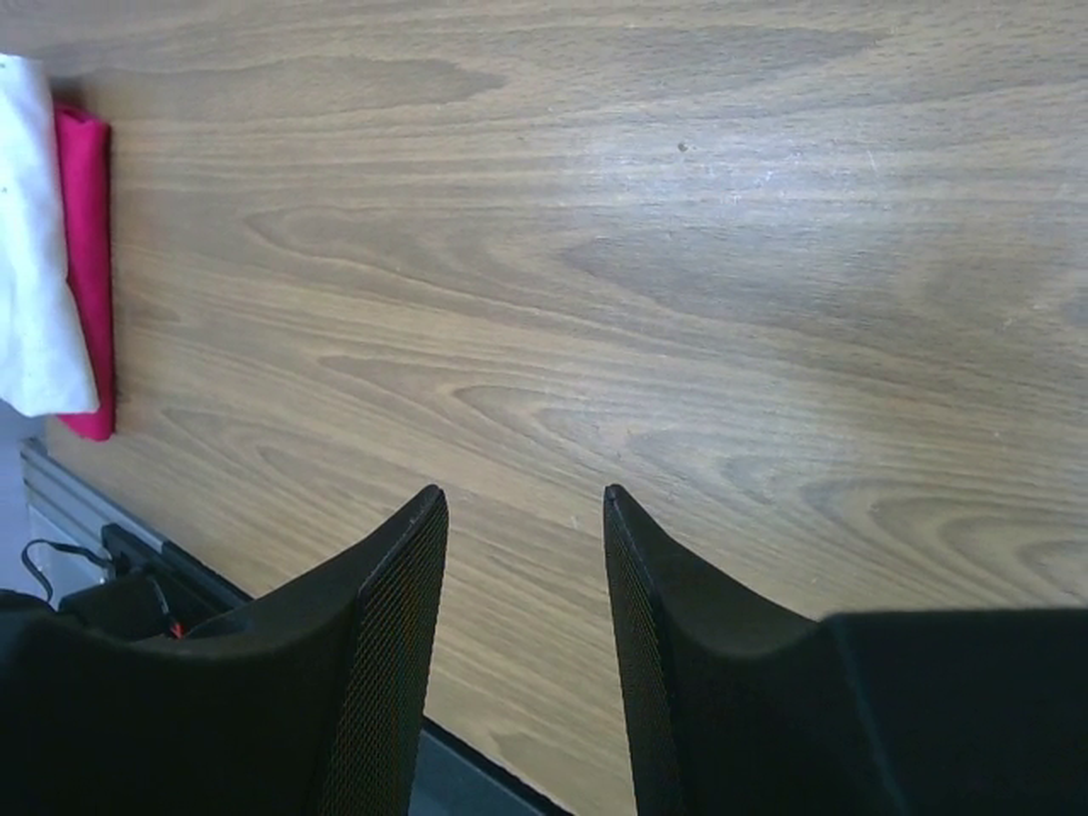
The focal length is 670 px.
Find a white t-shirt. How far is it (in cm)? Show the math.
Location: (46, 378)
Edge pixels: (49, 96), (49, 412)
Size in pixels = 412 - 96 = 316 px
Physical size ≈ 21.5 cm
Depth = focal length × physical size / size in pixels = 670 × 21.5 / 316 = 45.6 cm
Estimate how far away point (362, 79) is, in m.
0.302
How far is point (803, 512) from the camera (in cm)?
22.1
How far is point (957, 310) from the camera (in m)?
0.185
